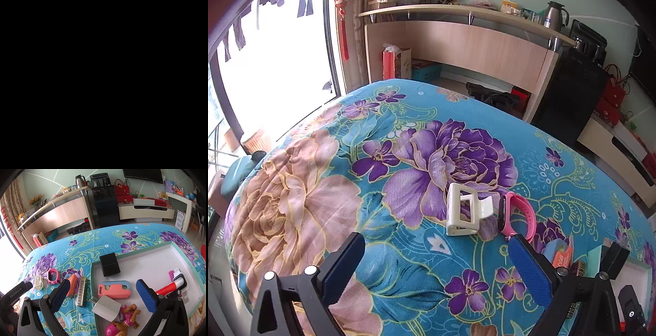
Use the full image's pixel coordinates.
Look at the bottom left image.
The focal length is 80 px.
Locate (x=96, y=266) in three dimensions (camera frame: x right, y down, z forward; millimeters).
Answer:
(-19, 26, 217)

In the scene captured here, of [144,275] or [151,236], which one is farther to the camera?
[151,236]

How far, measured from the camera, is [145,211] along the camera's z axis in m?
1.04

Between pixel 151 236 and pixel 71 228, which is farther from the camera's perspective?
pixel 71 228

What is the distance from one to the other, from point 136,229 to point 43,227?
5.767 ft

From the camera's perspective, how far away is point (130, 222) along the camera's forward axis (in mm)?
1271

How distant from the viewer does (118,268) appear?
182mm

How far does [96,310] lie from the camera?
11.3 centimetres

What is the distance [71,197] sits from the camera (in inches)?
42.72

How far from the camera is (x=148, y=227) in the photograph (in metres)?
0.31

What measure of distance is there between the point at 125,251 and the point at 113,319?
0.20 metres

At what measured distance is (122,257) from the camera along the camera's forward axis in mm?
214

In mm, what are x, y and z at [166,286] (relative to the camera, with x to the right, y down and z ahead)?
(133, 61, 116)

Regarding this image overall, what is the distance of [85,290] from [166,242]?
0.964 feet

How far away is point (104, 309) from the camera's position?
4.36 inches

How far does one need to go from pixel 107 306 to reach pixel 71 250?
264 millimetres
